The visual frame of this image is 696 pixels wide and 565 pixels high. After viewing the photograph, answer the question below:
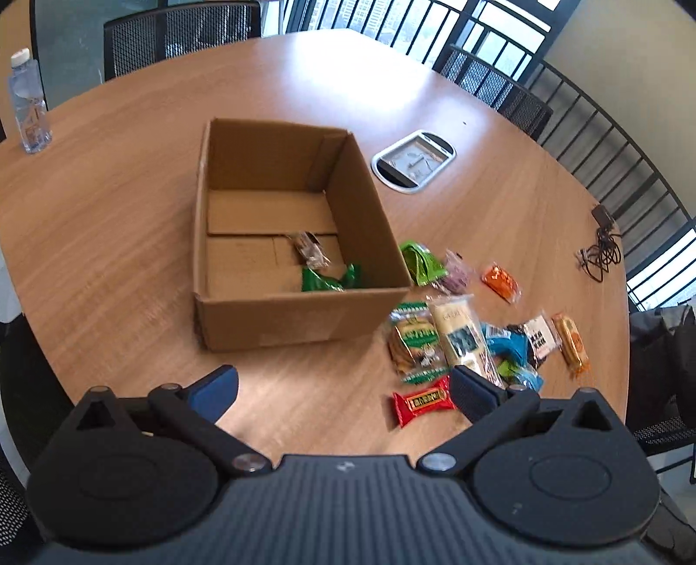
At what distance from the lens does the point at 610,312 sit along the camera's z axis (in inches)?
20.28

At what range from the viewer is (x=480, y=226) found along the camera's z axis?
48.4 centimetres

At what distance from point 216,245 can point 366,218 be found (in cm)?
15.5

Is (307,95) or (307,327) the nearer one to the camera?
(307,327)

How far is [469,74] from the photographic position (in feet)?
3.077

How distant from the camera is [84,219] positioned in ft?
0.938

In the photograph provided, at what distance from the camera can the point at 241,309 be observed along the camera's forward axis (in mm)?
203

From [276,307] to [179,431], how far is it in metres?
0.145

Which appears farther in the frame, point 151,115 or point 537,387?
point 151,115

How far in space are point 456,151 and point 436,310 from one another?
412 mm

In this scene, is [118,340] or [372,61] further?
[372,61]

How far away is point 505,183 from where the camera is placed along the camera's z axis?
59.3 cm

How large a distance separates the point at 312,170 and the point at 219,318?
22.9 cm

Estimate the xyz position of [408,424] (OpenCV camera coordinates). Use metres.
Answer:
(0.062, 0.128, 0.290)

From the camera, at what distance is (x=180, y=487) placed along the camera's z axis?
0.047 m

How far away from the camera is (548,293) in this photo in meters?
0.461

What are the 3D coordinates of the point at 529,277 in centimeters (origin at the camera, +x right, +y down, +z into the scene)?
(29.9, -2.4, 46.4)
